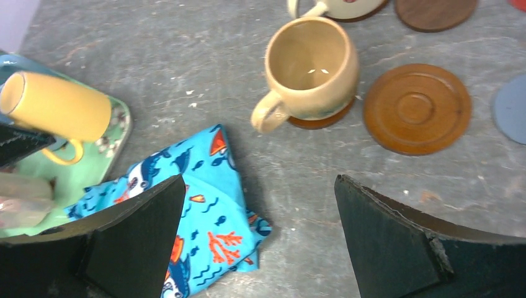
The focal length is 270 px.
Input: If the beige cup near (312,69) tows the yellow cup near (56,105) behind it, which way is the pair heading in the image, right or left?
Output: Right
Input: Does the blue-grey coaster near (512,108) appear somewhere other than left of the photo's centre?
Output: Yes
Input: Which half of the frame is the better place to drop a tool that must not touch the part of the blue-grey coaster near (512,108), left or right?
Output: Left
